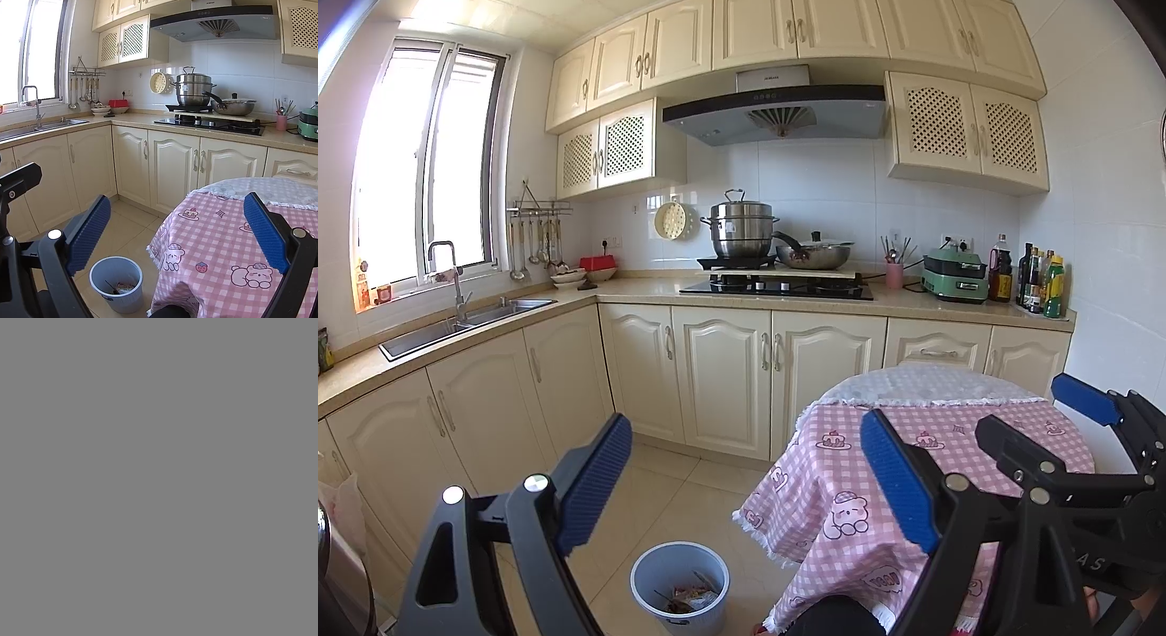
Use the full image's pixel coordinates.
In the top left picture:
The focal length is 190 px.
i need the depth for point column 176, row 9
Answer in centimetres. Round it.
119 centimetres

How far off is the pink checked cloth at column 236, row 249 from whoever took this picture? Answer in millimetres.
331 millimetres

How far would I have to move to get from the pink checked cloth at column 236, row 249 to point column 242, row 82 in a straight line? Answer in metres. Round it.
1.41 metres

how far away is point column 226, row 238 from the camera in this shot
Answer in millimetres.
366 millimetres

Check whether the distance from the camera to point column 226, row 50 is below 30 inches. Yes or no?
no

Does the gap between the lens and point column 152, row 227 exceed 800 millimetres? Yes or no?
yes

